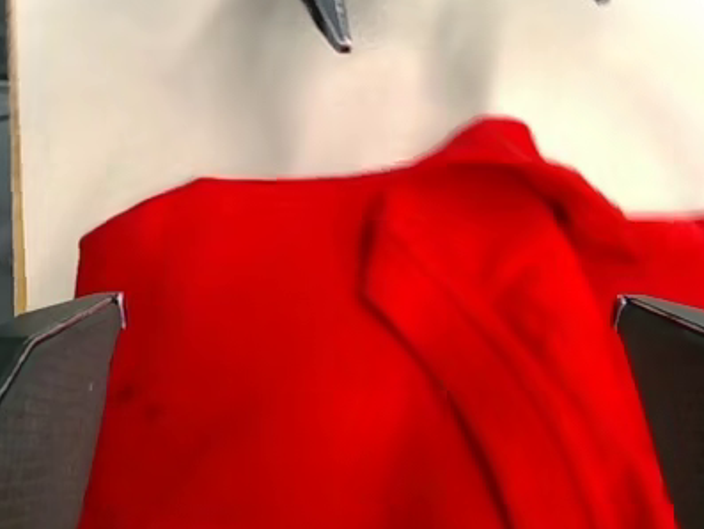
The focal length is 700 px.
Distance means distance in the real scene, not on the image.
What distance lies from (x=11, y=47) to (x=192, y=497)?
0.729 feet

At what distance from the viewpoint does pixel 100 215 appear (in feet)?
0.81

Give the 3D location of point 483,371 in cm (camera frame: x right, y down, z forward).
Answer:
(3.6, 3.0, 19.4)

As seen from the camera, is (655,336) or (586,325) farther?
(586,325)

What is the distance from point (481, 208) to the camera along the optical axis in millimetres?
225

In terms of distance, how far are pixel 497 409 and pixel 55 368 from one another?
134 mm

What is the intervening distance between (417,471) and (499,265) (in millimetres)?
68

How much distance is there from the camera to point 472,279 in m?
0.21

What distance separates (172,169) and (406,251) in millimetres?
102

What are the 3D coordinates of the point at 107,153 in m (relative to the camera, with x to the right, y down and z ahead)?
(-0.096, -0.043, 0.266)

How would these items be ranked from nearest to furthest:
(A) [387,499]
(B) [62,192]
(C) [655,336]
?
(C) [655,336], (A) [387,499], (B) [62,192]

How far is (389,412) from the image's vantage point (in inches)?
7.41

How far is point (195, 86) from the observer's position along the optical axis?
285 millimetres

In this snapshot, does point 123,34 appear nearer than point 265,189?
No

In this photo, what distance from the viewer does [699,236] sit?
0.23 m

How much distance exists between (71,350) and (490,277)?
147 millimetres

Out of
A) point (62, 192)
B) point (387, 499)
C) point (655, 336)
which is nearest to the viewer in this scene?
point (655, 336)

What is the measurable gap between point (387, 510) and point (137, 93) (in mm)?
198

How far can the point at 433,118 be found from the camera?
0.27 meters

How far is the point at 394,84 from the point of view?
280 millimetres

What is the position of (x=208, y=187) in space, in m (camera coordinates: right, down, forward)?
(-0.048, -0.026, 0.228)

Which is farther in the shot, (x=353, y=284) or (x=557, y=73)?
(x=557, y=73)

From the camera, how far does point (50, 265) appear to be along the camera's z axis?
0.24m
